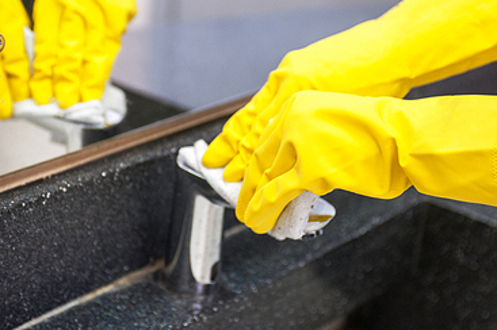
Q1. Find the distance between the chrome faucet and the camera. No need to be exact. Spell it out.
A1. Eighty-three centimetres

Q2. Please report the distance between the lens and the white cleaning cloth at (290, 217). No need to be exact. Spell it out.
A2. Seventy centimetres

Q3. Distance of the yellow rubber glove at (409, 150) relative to the chrome faucet at (194, 237)? No need to be exact. Spell it out.
A3. Twenty-six centimetres

Q4. Estimate the camera's range to the spot at pixel (423, 246). No need to be exact. Spell it out.
A4. One hundred six centimetres

Q5. If you measured from the camera, how much farther would the spot at pixel (423, 222) be than the spot at pixel (29, 195)? No need to be exact. Spell it out.
A5. Thirty centimetres

Q6. Distance of the spot at pixel (364, 172) from the lens? No need to be exact. Spell it out.
A6. Sixty-six centimetres

